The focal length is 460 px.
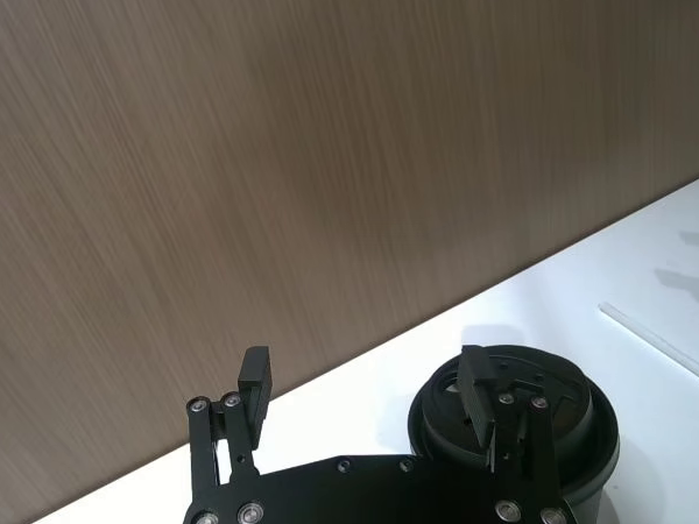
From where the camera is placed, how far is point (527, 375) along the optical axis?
0.209 meters

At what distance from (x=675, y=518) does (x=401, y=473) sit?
211mm

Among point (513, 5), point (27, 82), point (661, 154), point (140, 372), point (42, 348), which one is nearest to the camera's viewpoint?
point (27, 82)

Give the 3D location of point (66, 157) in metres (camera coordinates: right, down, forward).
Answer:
(-0.185, -0.068, 0.298)

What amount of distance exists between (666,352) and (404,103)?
0.928ft

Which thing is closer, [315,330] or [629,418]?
[629,418]

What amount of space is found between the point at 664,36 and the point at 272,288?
0.496 metres

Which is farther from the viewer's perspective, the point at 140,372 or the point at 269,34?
the point at 140,372

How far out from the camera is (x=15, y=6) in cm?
26.7

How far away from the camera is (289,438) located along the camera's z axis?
36.8cm

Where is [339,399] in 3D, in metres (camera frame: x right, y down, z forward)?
(-0.009, 0.119, 0.393)

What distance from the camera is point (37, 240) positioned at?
30.4cm

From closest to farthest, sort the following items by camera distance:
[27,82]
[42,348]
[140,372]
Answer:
[27,82] < [42,348] < [140,372]

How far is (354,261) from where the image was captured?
1.351 ft

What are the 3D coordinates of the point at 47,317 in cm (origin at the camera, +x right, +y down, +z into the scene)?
(-21.3, 3.9, 31.9)

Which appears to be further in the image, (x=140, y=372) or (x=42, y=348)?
(x=140, y=372)

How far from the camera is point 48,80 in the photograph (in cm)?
28.2

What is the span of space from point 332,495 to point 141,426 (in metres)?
0.315

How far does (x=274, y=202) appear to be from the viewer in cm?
36.5

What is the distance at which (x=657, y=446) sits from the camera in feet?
0.903

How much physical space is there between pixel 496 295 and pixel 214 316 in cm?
27.7

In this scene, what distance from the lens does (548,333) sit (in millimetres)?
396

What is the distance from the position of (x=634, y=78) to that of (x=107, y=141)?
20.43 inches
